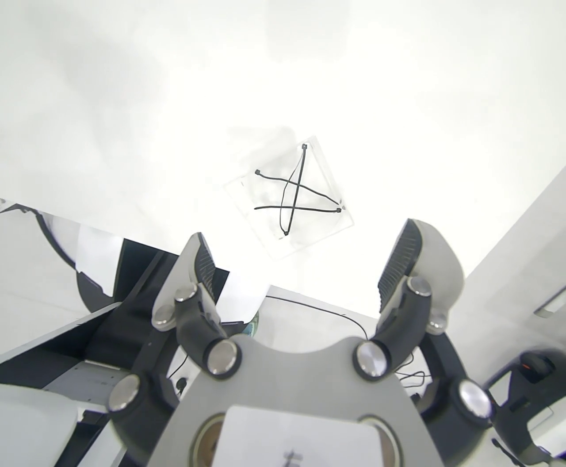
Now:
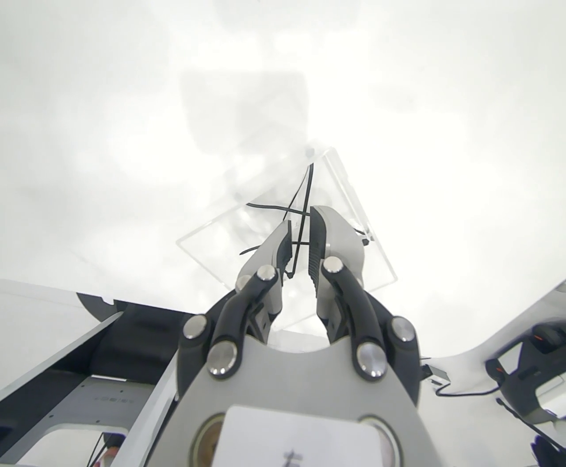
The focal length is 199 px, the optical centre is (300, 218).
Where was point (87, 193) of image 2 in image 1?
[159, 162]
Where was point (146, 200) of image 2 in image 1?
[196, 169]
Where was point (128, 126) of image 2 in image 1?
[197, 121]
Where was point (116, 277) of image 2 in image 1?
[161, 227]
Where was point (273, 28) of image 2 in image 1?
[286, 75]
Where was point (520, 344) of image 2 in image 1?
[509, 373]
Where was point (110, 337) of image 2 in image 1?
[107, 325]
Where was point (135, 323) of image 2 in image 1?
[132, 313]
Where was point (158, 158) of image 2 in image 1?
[210, 142]
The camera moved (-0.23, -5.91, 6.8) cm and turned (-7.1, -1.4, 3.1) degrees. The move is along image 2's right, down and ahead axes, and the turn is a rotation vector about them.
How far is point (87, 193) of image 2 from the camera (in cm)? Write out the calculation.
In image 1: (159, 162)
Lens distortion: small
Corrected for the turn = (159, 162) rotated by (7.1, 1.4, -3.1) degrees = (157, 143)
Parallax in x = 157 − 87 = 70 px
Pixels from centre = 157 − 300 = -143 px
Depth = (focal length × move right − pixels from centre × move ahead) / parallax = (199 × (-0.23) − (-143) × 6.8) / 70 = (-45.77 − (-972.4)) / 70 = 926.63 / 70 = 13.2 cm
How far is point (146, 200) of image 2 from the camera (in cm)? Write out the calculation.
In image 1: (196, 169)
Lens distortion: small
Corrected for the turn = (196, 169) rotated by (7.1, 1.4, -3.1) degrees = (195, 149)
Parallax in y = 149 − 200 = -51 px
Pixels from centre = 149 − 218 = -69 px
Depth = (focal length × move down − pixels from centre × move ahead) / parallax = (199 × (-5.91) − (-69) × 6.8) / (-51) = (-1176.09 − (-469.2)) / (-51) = -706.89 / (-51) = 13.9 cm
